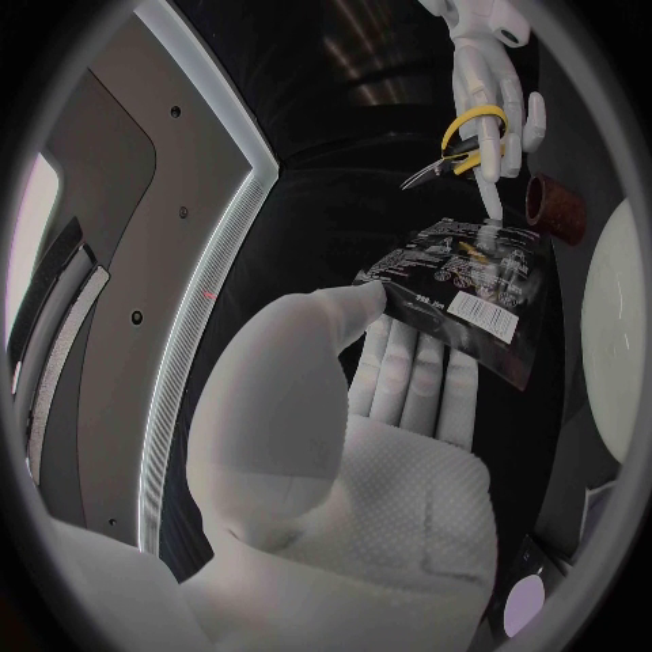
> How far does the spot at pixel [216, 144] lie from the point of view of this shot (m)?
0.943 m
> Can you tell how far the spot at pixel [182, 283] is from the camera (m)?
1.029 m
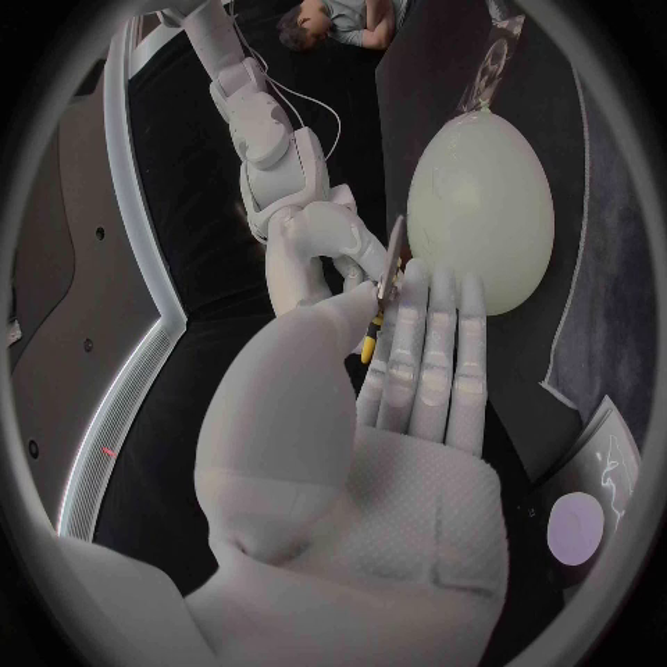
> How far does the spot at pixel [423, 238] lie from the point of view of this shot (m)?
0.152 m
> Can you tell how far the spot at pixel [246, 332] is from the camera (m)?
1.127 m
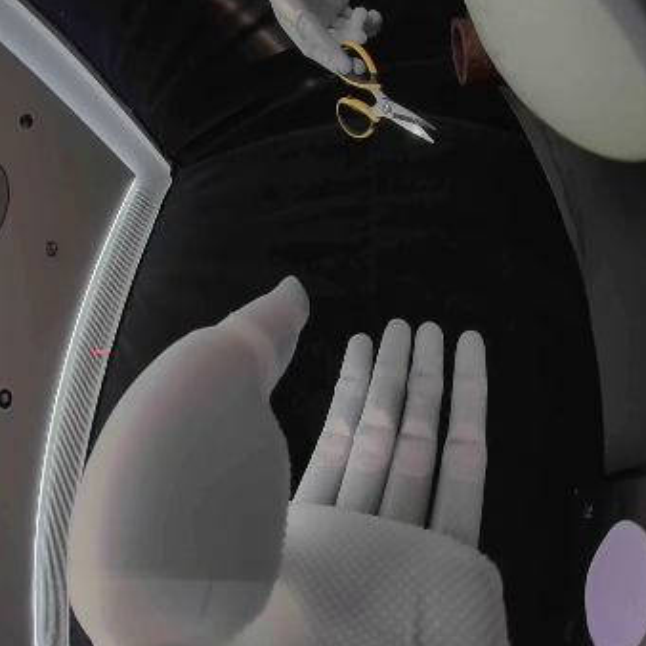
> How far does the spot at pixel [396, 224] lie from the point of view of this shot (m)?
0.729 m
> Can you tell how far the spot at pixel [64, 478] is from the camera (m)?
0.754 m
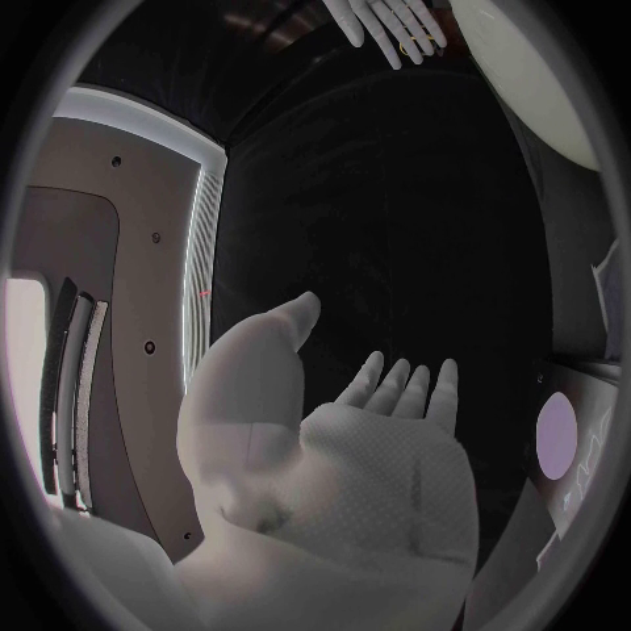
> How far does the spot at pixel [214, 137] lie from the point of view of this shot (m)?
1.115 m
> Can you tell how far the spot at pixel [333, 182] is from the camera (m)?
0.679 m
